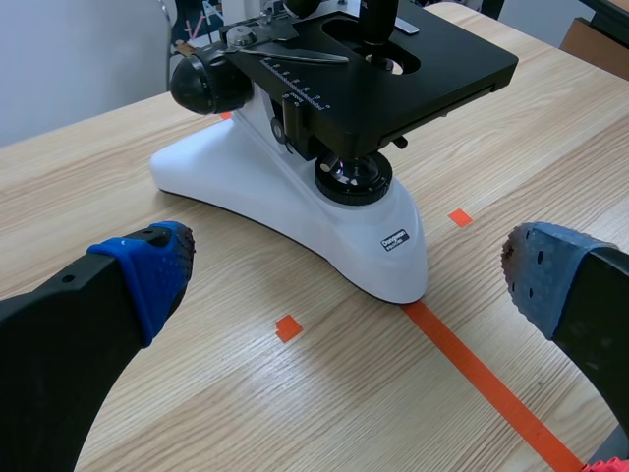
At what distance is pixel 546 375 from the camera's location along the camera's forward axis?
0.30 meters

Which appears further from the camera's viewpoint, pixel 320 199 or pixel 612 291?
pixel 320 199

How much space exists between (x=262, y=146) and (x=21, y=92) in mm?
1161

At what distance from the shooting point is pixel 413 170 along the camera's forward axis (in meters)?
0.45

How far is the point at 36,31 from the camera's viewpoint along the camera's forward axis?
3.480ft

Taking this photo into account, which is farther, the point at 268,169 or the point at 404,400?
the point at 268,169

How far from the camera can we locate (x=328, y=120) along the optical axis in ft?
0.65

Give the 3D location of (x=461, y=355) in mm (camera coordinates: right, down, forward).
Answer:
(117, 92, 314)

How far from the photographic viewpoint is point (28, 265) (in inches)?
13.99

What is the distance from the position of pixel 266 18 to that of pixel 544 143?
39.0cm

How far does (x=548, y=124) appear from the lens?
50.6cm

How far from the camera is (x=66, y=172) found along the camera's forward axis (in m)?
0.43

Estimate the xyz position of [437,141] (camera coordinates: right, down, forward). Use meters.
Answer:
(0.149, -0.127, 0.479)

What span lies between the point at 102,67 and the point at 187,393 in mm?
1309

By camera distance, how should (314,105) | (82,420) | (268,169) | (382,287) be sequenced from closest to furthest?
1. (82,420)
2. (314,105)
3. (382,287)
4. (268,169)

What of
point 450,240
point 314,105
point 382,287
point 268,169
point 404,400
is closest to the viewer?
point 314,105

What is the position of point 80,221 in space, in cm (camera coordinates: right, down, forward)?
(-24.1, -2.2, 38.8)

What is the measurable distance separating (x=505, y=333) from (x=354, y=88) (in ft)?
0.79

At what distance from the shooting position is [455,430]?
28.0 centimetres

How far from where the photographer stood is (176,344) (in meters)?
0.31

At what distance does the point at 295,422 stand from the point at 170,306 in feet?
0.69

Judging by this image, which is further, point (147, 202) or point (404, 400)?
point (147, 202)
